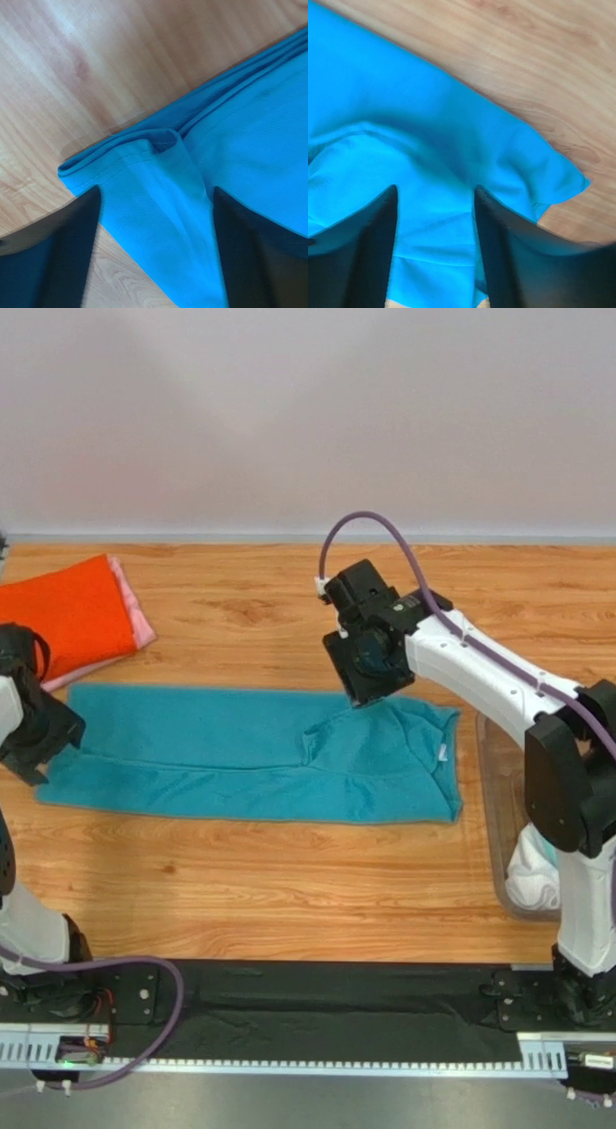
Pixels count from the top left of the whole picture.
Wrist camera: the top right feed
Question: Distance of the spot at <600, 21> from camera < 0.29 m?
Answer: Yes

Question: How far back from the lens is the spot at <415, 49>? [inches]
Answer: About 7.5 in from the camera.

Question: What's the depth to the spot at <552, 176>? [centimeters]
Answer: 23.2 cm from the camera.

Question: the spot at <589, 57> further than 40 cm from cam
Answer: No

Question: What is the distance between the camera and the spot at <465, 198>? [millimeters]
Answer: About 225 mm from the camera.

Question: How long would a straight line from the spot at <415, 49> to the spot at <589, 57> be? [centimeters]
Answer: That's roughly 12.8 cm.

